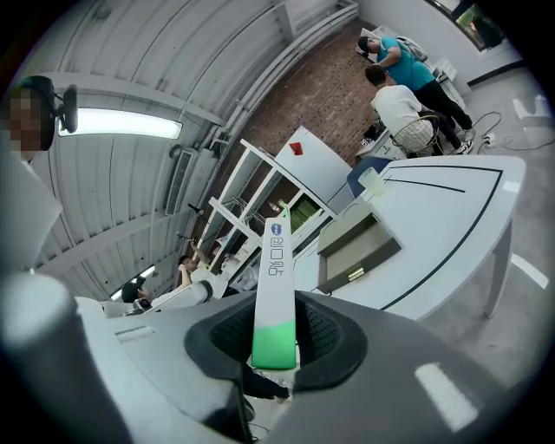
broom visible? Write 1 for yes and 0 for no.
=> 0
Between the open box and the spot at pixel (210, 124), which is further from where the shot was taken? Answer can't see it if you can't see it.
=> The spot at pixel (210, 124).
